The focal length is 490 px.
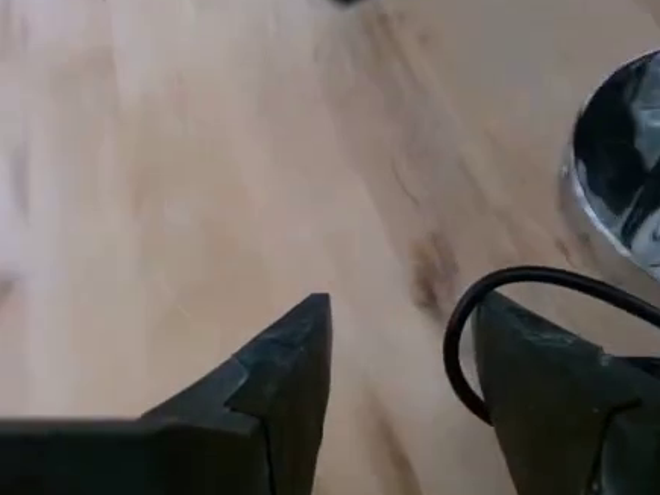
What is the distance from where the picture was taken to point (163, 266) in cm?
18.4

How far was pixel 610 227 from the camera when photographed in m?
0.150

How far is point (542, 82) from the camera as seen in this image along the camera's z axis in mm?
183

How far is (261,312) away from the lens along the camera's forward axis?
16.8cm

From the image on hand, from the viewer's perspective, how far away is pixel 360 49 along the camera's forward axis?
209 mm

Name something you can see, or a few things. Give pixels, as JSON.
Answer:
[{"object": "black cord", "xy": [536, 274]}]

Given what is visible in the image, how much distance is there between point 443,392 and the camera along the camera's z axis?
0.475ft

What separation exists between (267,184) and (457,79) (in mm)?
85

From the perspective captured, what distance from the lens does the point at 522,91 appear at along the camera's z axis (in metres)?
0.183

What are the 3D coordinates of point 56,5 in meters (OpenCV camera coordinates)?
(-0.143, -0.127, 0.265)

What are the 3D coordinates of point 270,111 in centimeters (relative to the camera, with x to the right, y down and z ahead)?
(-2.4, -5.6, 20.4)

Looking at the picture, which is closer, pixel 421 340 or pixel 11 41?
pixel 421 340

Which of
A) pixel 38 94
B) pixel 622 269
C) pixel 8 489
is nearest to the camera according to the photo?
pixel 8 489

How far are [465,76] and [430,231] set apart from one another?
0.227 feet

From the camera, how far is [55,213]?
0.672 ft

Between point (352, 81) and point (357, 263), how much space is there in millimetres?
81

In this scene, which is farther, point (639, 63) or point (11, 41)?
point (11, 41)

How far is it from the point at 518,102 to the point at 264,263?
0.364ft
